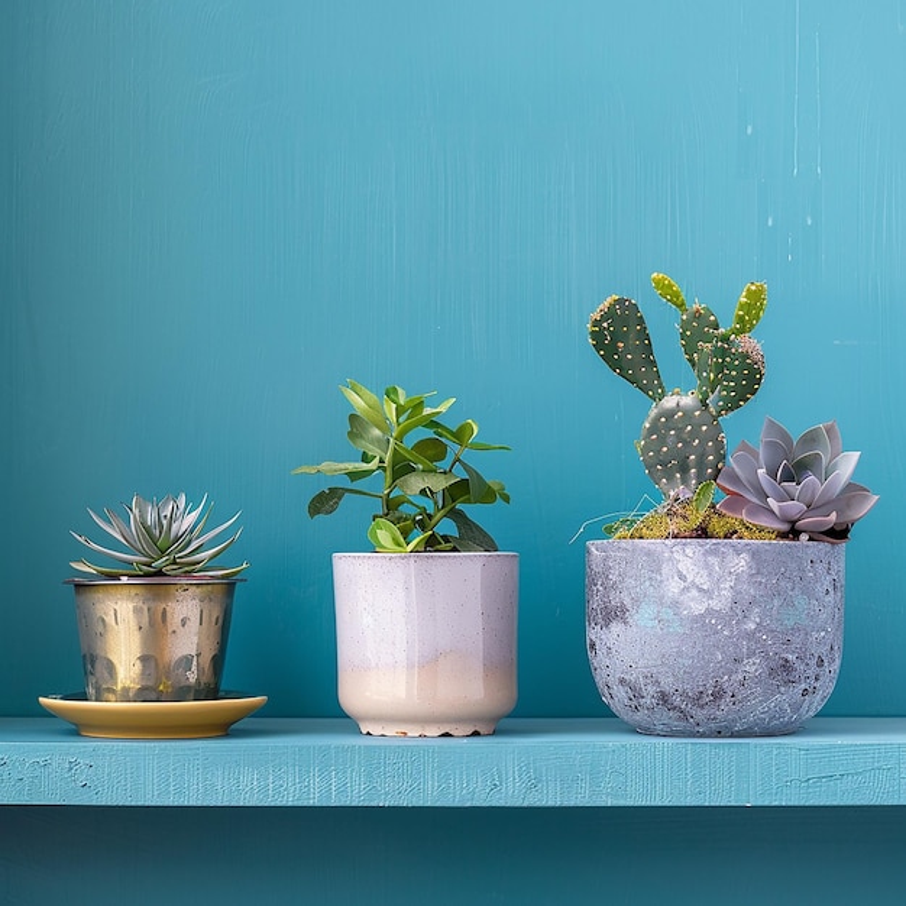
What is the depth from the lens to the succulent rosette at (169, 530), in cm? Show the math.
Edges: (71, 536), (240, 534)
Actual span parallel to the image plane ~ 10.7 cm
Span in the image = sqrt((240 - 71)**2 + (536 - 534)**2) = 169 px
Focal length ~ 2750 px
Depth = focal length * actual span / span in the image = 2750 * 10.7 / 169 = 174.1 cm
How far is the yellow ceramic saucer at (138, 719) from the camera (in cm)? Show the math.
Edges: (40, 705), (266, 703)
Actual span parallel to the image plane ~ 13.9 cm
Span in the image = sqrt((266 - 40)**2 + (705 - 703)**2) = 226 px
Depth = focal length * actual span / span in the image = 2750 * 13.9 / 226 = 169.1 cm
